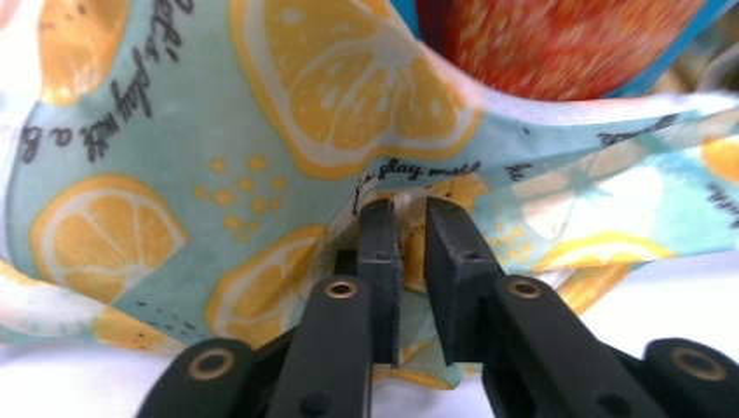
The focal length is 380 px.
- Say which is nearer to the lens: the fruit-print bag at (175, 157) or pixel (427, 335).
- The fruit-print bag at (175, 157)
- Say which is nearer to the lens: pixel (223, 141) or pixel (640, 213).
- Pixel (223, 141)
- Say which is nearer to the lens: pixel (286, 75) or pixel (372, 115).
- Pixel (286, 75)
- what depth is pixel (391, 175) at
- 9.8 cm
